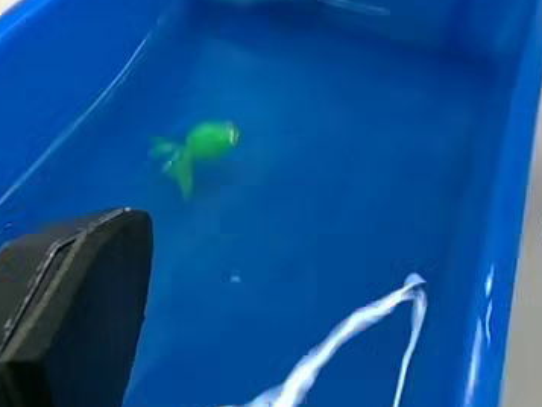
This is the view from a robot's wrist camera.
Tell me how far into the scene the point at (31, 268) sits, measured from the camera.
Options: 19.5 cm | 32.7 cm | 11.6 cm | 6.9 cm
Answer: 6.9 cm
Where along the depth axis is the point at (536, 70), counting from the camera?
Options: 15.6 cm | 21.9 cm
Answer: 21.9 cm
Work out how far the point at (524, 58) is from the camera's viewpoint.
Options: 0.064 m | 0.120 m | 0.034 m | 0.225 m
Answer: 0.225 m
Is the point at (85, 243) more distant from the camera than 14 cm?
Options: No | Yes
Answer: No
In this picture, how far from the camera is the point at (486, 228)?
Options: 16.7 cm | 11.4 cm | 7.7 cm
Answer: 16.7 cm
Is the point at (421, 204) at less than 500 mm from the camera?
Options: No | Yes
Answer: Yes
